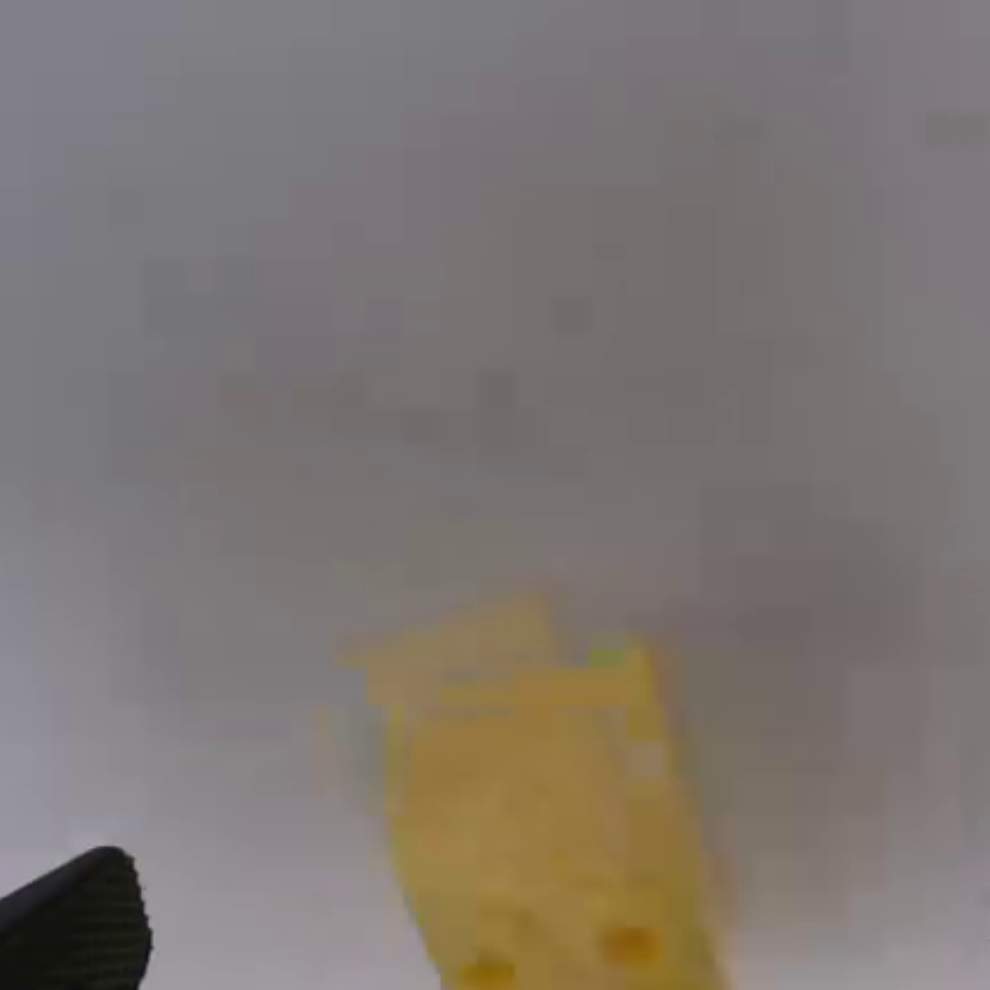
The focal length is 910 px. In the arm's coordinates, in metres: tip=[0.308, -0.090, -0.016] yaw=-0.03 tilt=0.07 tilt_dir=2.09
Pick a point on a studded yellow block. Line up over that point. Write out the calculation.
Studded yellow block: pixel (539, 817)
Spot straight below the gripper: (580, 810)
Gap right in the picture ≈ -0.005 m
Gap up in the picture ≈ -0.001 m
Picture right, in the arm's axes = (cos(yaw), sin(yaw)) = (cos(-0.03), sin(-0.03)) = (1.000, -0.030)
Picture up, in the arm's axes = (-sin(yaw), cos(yaw)) = (0.030, 1.000)
Move = gap right · picture right + gap up · picture up = -0.005 · (1.000, -0.030) + (-0.001) · (0.030, 1.000) = (-0.005, -0.001) m
Target = tip + move = (0.308, -0.090) + (-0.005, -0.001) = (0.303, -0.091) m
Length of the move = √((-0.005)² + (-0.001)²) = 0.005 m
Already lined up (within 0.02 m)? 0.005 < 0.02, so yes
